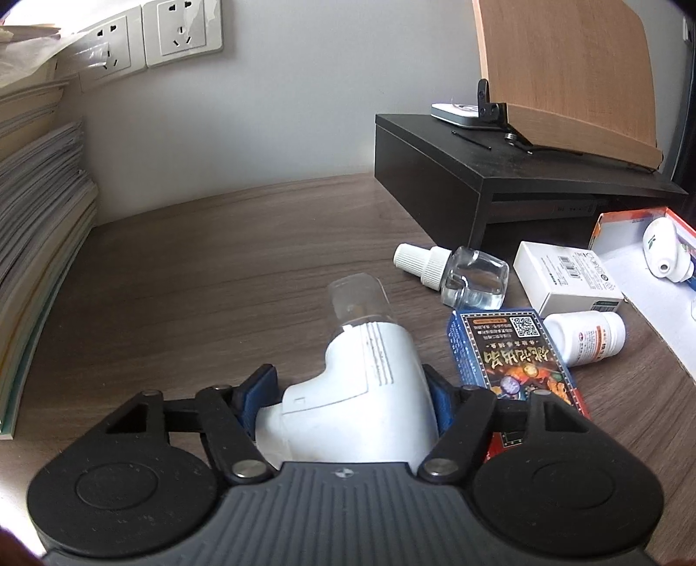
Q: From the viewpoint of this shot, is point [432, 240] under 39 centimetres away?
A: Yes
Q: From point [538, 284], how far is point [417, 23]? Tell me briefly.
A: Straight line: 31.9 centimetres.
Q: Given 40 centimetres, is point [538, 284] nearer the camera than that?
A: Yes
